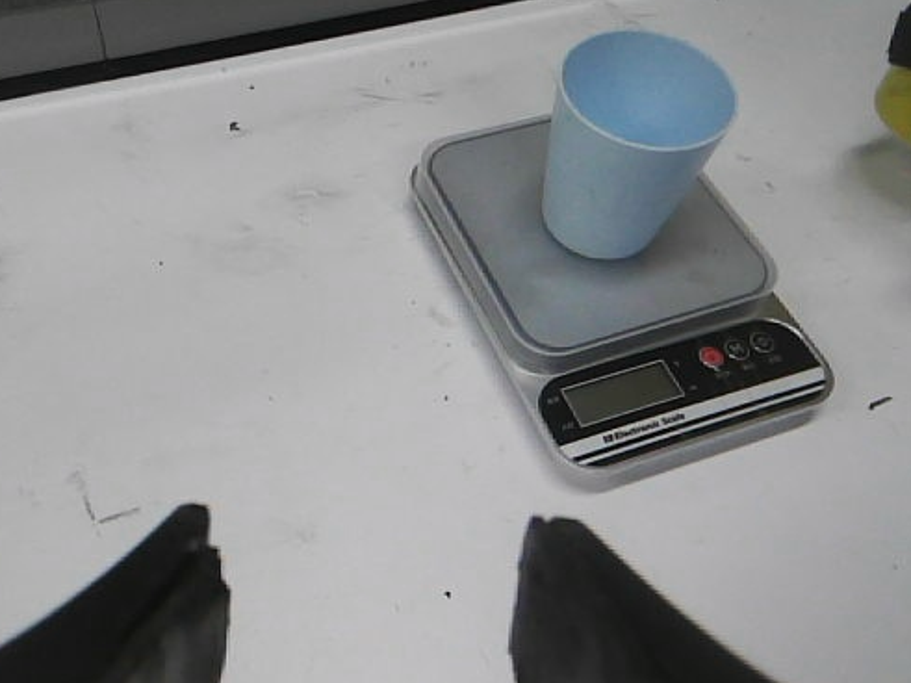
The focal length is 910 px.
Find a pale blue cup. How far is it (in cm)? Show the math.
Pixel: (644, 104)
Opposite edges: (615, 256), (659, 34)
Span in pixels = √((659 - 615)² + (256 - 34)²) = 226 px
Physical span ≈ 9.9 cm
Depth = focal length × physical span / span in pixels = 910 × 9.9 / 226 = 39.9 cm
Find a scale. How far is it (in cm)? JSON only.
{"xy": [661, 359], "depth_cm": 42.8}
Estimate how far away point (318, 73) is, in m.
0.563
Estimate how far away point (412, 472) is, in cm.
41.0
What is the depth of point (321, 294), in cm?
46.5
